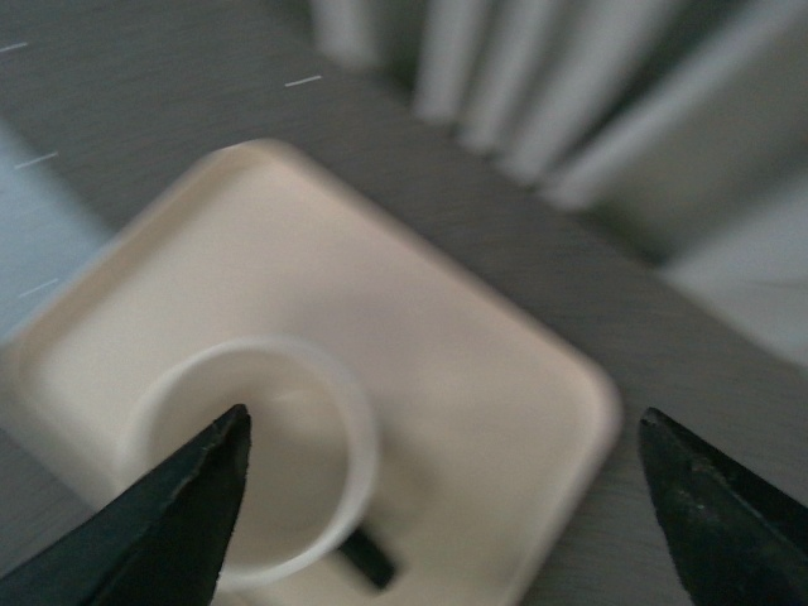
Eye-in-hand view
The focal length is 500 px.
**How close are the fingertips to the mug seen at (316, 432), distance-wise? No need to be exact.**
0.20 m

